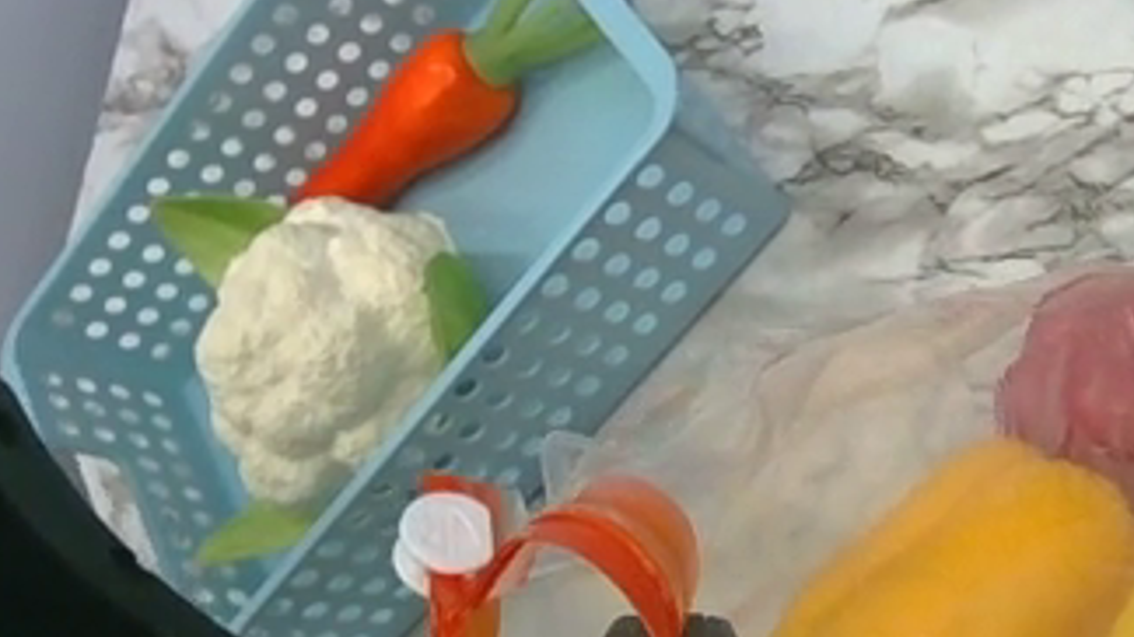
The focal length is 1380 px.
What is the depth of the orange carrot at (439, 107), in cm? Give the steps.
Physical span ≈ 4.1 cm
Endpoints: (399, 64), (476, 146)
Span in pixels = sqrt((476 - 399)^2 + (146 - 64)^2) = 112 px
Distance from the camera = focal length * physical span / span in pixels = 1380 * 4.1 / 112 = 50.5 cm
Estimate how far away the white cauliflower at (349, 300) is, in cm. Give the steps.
Physical span ≈ 10.7 cm
Endpoints: (227, 445), (422, 215)
Span in pixels = sqrt((422 - 227)^2 + (445 - 215)^2) = 302 px
Distance from the camera = focal length * physical span / span in pixels = 1380 * 10.7 / 302 = 48.9 cm
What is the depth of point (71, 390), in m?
0.575
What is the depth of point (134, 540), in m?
0.633
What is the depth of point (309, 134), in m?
0.566
